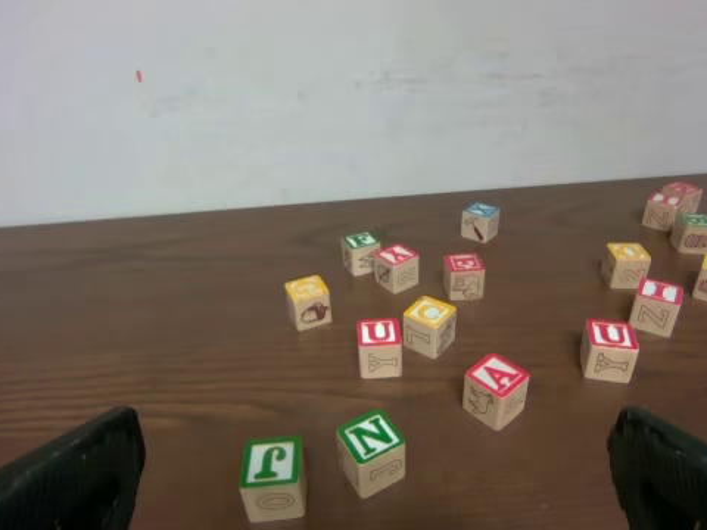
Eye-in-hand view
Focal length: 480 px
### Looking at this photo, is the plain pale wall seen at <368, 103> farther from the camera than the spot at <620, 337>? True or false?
True.

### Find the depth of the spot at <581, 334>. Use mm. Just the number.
366

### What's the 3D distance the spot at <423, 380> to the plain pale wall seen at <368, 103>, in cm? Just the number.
35.8

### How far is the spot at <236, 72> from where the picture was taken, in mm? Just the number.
544

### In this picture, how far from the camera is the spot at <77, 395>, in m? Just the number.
0.347

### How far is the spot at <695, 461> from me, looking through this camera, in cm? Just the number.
6.9

